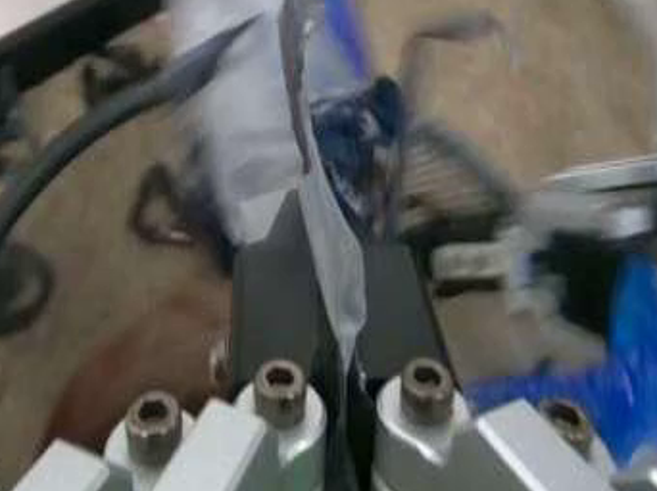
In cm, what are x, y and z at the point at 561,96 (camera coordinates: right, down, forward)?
(23.5, -11.3, 65.6)

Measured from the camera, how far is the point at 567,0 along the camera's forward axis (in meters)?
0.712

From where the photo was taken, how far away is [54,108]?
1.732ft

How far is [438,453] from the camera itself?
89 mm

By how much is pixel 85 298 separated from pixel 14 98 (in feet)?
0.487

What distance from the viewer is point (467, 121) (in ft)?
2.037

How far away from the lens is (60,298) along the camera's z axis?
47.0cm

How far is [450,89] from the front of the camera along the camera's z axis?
634 millimetres

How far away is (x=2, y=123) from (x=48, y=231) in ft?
0.278

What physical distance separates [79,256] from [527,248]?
37.8cm

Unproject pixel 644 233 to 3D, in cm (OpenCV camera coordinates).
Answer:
(9.4, -0.3, 19.7)

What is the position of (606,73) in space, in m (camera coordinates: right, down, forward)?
(0.287, -0.134, 0.677)

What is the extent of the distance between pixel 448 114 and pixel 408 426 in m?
0.552

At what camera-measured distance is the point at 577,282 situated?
0.212 meters

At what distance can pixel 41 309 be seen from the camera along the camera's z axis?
463 mm

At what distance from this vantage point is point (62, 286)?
18.64 inches
